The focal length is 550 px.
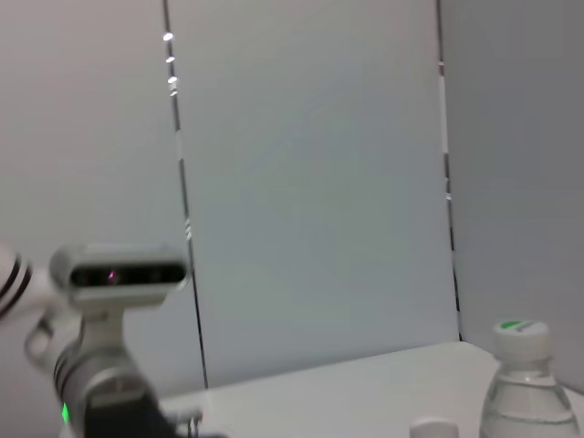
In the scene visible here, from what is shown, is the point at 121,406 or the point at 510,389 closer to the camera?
the point at 121,406

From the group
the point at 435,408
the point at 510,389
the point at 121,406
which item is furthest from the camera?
the point at 435,408

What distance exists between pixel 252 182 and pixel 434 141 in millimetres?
289

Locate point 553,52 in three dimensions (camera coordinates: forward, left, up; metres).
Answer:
(0.614, -0.281, 0.185)

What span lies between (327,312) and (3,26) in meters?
0.59

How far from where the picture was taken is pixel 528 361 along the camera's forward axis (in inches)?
12.89

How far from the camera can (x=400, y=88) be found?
0.84m

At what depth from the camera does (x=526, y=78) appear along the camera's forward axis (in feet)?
2.16

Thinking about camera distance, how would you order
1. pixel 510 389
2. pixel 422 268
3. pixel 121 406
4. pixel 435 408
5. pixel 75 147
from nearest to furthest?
pixel 121 406 → pixel 510 389 → pixel 435 408 → pixel 75 147 → pixel 422 268

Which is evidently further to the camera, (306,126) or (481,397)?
(306,126)

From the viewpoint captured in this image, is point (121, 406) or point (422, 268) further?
point (422, 268)

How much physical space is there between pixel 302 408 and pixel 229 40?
0.51 meters

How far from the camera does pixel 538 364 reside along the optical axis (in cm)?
32.7

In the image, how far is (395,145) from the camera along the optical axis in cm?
84.6

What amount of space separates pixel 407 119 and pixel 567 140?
10.84 inches

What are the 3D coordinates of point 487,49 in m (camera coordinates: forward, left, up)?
(0.725, -0.246, 0.222)

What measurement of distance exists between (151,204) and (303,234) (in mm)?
225

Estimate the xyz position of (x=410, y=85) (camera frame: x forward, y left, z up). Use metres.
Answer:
(0.840, -0.169, 0.205)

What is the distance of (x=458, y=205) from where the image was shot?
0.84 m

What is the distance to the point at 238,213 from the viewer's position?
816mm

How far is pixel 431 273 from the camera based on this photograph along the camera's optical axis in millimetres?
872

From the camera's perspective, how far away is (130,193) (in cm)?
78.7

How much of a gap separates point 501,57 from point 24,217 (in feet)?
2.17
